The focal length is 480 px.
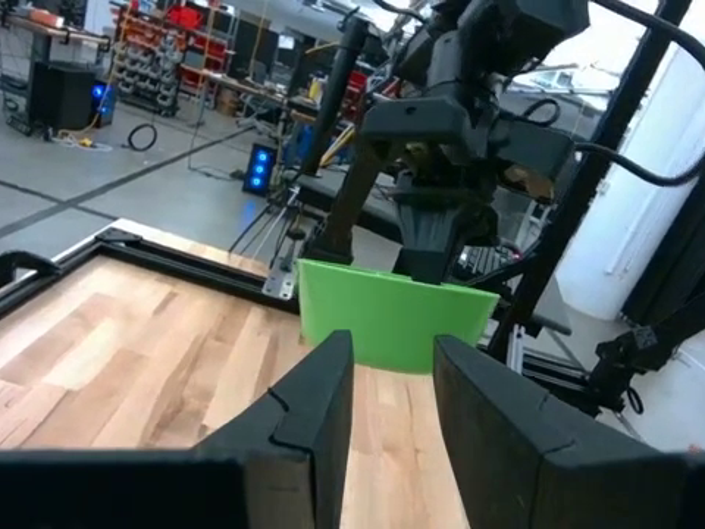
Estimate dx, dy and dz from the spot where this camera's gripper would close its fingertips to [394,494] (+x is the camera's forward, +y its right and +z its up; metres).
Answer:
(0.299, 0.026, -0.179)

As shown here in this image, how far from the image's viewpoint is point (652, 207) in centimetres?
246.6

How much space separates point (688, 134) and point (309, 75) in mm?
1985

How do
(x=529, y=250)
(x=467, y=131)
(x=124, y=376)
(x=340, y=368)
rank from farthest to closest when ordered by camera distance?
(x=529, y=250), (x=124, y=376), (x=467, y=131), (x=340, y=368)

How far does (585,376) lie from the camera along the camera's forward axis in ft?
2.223

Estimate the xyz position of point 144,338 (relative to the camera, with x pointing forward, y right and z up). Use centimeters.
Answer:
(44.9, -19.8, -7.0)

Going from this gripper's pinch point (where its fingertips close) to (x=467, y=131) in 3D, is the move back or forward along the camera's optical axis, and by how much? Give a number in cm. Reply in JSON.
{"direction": "forward", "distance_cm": 14.9}

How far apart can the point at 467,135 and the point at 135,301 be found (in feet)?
1.253

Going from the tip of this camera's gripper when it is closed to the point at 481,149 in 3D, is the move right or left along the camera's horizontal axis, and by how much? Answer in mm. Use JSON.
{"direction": "right", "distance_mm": 66}

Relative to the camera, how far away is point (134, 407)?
0.381 m

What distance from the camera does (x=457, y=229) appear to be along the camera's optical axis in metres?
0.299

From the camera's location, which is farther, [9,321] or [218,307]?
[218,307]

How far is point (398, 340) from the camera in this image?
0.215 meters

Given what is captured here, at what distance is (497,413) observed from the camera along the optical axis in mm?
70

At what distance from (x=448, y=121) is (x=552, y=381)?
515mm

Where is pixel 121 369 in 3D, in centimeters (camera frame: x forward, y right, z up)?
(40.7, -20.0, -9.0)

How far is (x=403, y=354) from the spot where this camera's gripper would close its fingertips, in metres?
0.109

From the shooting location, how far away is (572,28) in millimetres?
273

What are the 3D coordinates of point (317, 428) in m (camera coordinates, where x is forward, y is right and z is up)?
(0.064, -0.005, -0.022)

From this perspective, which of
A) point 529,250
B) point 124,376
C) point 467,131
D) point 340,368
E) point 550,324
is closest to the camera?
point 340,368

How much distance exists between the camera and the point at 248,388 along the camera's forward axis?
1.463ft

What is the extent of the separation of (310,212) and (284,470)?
2.375 feet

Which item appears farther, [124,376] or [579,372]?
[579,372]

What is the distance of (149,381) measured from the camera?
1.343ft

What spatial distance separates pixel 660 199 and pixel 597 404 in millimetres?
2232

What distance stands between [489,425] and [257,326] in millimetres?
474

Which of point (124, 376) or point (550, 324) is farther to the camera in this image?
point (550, 324)
